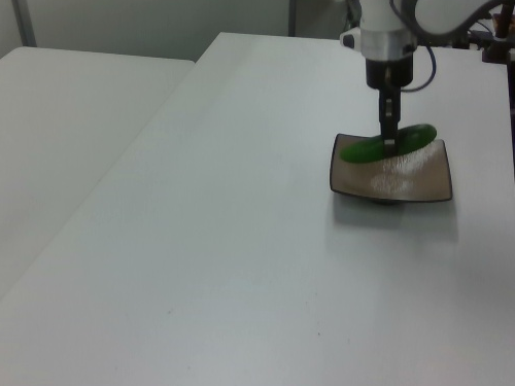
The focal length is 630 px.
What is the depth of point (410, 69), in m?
1.022
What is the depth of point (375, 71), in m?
1.022
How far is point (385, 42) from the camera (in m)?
0.979
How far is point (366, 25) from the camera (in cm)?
98.7
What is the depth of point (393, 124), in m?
1.032
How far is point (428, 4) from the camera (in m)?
0.842
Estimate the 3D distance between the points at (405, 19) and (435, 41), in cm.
5.2
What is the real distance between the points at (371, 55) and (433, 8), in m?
0.169
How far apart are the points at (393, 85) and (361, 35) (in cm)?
9.8
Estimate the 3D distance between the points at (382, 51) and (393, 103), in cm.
9.3
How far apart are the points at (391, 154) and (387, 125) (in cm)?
8.3
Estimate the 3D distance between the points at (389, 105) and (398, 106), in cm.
2.9
